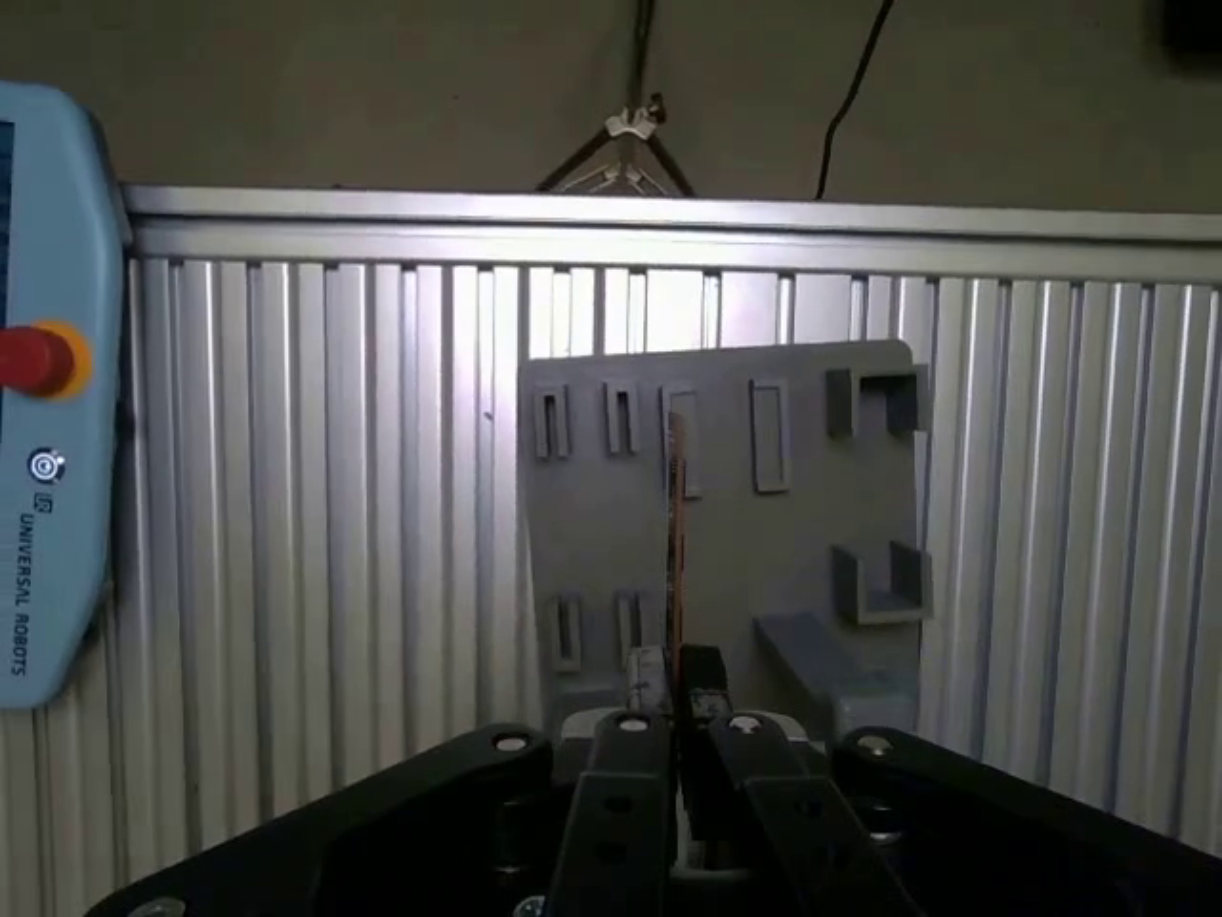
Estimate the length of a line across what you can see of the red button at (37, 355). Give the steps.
True size: about 2.9 cm
Endpoints: (37, 329), (37, 394)
Size in pixels = 394 - 329 = 65 px
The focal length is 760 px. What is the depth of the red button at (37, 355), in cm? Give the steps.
Distance = focal length * true size / size in pixels = 760 * 2.9 / 65 = 33.9 cm
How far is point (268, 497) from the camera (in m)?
0.395
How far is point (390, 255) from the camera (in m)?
0.388
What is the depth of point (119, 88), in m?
1.114
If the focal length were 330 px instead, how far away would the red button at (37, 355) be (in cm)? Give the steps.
Distance = focal length * true size / size in pixels = 330 * 2.9 / 65 = 14.7 cm
